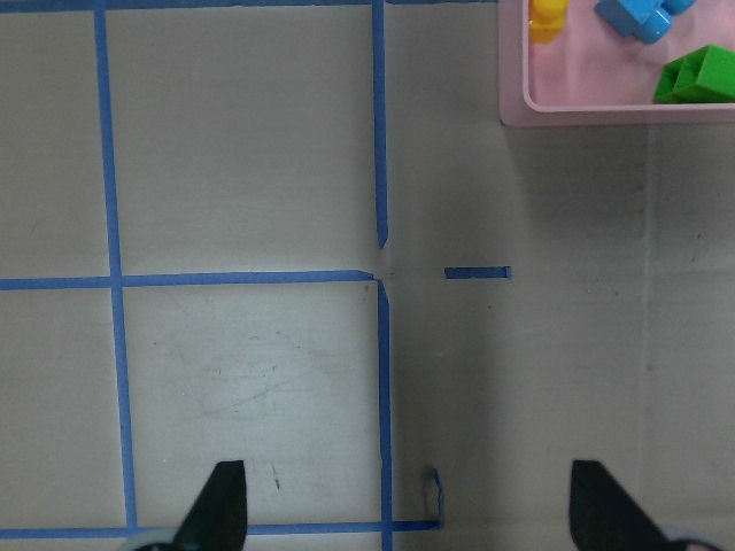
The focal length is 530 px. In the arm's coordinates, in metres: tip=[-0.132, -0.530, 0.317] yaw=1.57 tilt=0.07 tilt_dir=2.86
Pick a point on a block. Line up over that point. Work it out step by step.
Block: pixel (701, 77)
Where the gripper would land: (380, 323)
Gap right in the picture: about 0.244 m
Gap up in the picture: about 0.193 m
Picture right, in the arm's axes = (cos(yaw), sin(yaw)) = (cos(1.57), sin(1.57)) = (0.001, 1.000)
Picture up, in the arm's axes = (-sin(yaw), cos(yaw)) = (-1.000, 0.001)
Move = gap right * picture right + gap up * picture up = 0.244 * (0.001, 1.000) + 0.193 * (-1.000, 0.001) = (-0.193, 0.244) m
Target = tip + move = (-0.132, -0.530) + (-0.193, 0.244) = (-0.325, -0.286) m
Length of the move = sqrt((-0.193)^2 + 0.244^2) = 0.311 m
Lined up before the move (within 0.02 m)? 0.311 >= 0.02, so no
